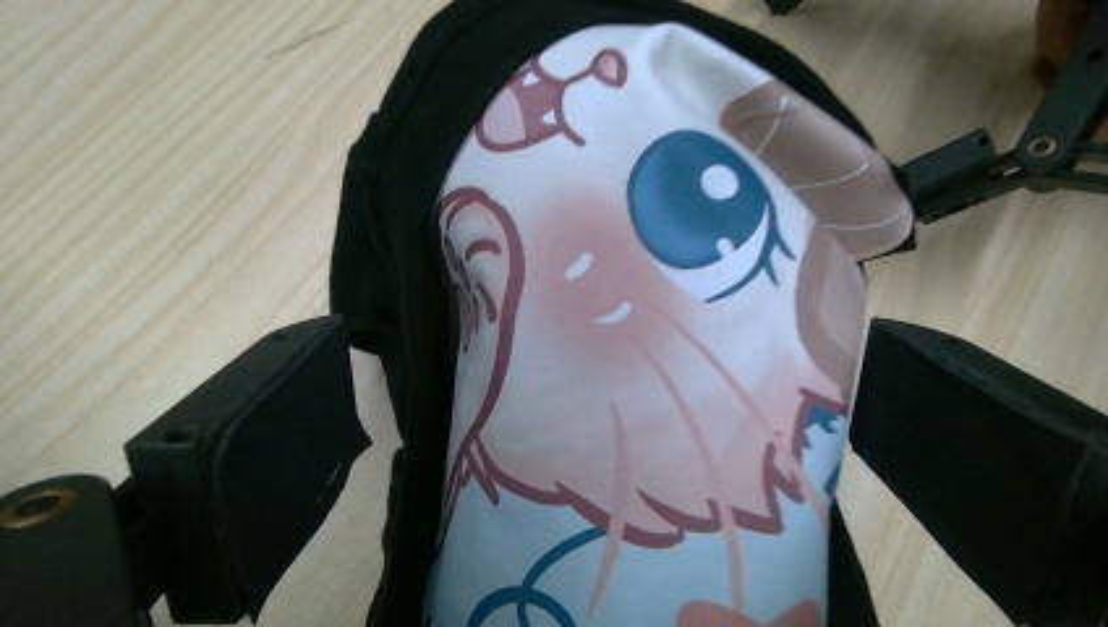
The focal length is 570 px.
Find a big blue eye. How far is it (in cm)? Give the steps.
Pixel: (699, 194)
Edges: (672, 133), (733, 292)
Size in the image = sqrt((733 - 672)**2 + (292 - 133)**2) = 170 px
Actual size ~ 2.4 cm
Distance = focal length * actual size / size in the image = 570 * 2.4 / 170 = 8.0 cm
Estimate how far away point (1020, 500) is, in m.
0.066
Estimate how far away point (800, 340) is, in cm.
7.5
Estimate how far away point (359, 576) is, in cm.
14.2
